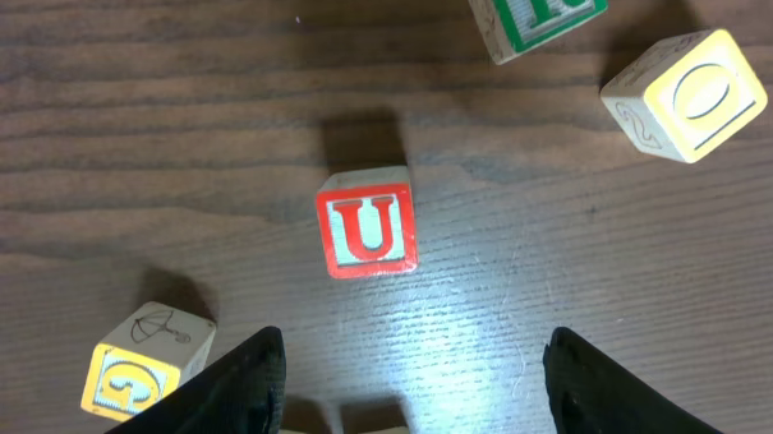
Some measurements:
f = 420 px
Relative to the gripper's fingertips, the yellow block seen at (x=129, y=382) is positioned 10.0 cm left, 4.9 cm down and 3.2 cm forward.
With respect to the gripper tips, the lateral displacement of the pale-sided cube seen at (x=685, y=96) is 8.2 cm right.
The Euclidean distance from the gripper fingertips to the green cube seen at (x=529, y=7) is 9.8 cm.
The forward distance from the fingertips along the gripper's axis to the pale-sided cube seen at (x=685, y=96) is 5.4 cm.
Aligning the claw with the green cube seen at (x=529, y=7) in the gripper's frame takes 3.4 cm right and 7.1 cm up.
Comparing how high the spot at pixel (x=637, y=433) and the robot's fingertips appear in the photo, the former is lower.
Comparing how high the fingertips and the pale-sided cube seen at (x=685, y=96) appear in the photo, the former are lower.
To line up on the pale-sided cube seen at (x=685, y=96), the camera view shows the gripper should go up.
